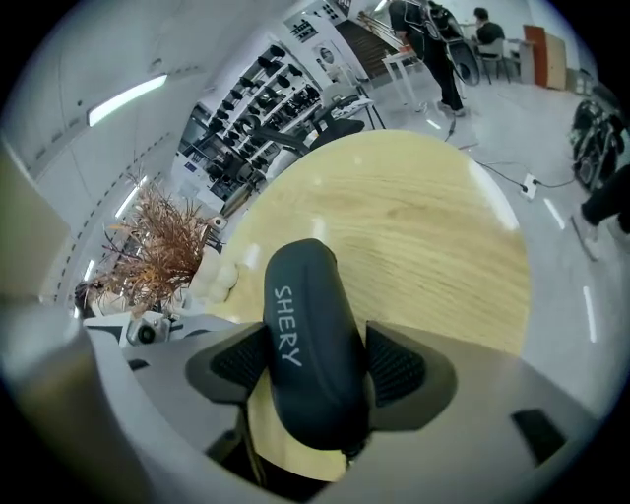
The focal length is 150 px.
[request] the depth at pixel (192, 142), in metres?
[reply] 4.02 m
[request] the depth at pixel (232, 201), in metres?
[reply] 4.29 m
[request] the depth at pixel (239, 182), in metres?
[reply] 3.24 m
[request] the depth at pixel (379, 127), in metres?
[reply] 1.52 m
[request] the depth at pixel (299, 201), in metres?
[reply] 0.27 m
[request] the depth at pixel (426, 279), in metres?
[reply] 0.10 m
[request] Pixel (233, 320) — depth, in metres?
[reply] 0.23 m
